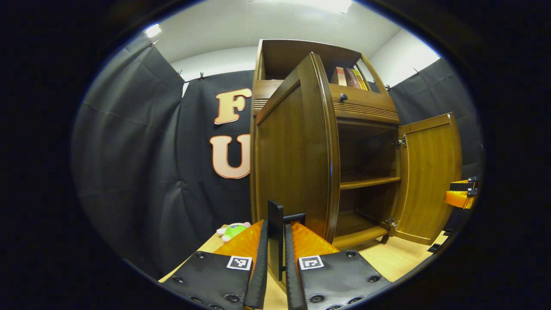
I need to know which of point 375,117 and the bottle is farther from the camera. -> I can't answer that: there isn't a bottle in the photo.
